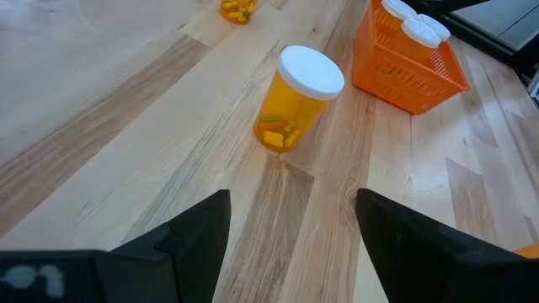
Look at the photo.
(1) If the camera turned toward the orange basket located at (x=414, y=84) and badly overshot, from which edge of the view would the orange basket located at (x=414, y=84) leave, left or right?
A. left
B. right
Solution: A.
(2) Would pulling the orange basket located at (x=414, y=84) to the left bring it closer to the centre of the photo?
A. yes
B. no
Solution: A.
